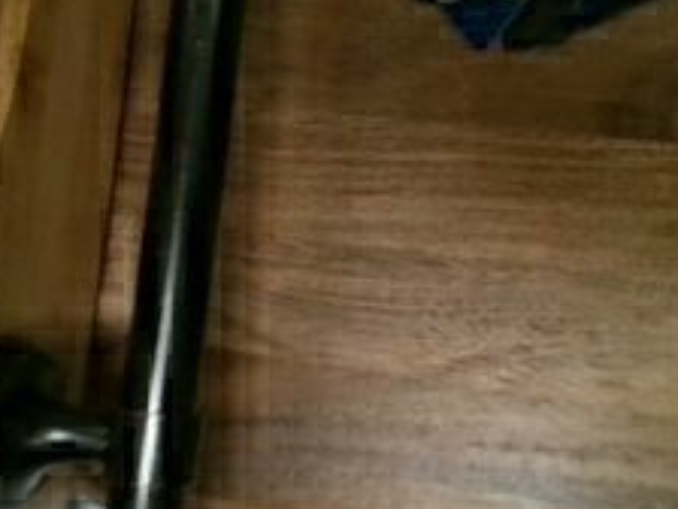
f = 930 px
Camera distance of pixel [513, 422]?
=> 30.4 cm
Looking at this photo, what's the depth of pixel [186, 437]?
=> 25.3 cm
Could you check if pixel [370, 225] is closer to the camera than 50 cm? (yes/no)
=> yes
